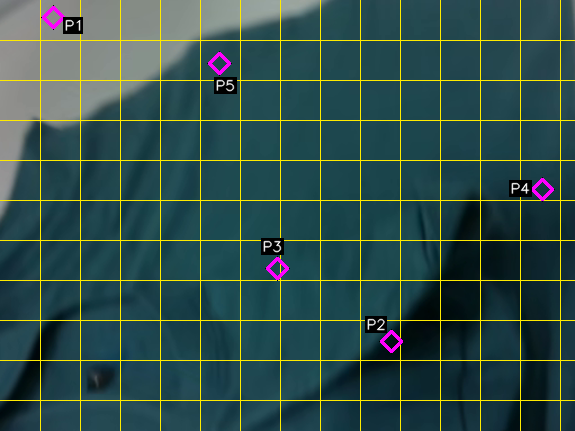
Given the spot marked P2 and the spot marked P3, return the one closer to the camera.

Between the spot marked P2 and the spot marked P3, the one that comes first in depth is the spot marked P2.

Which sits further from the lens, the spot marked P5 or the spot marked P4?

Comparing the spot marked P4 with the spot marked P5, the object at greater depth is the spot marked P5.

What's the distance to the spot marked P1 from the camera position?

The z-distance from the camera to the spot marked P1 is 95.1 cm.

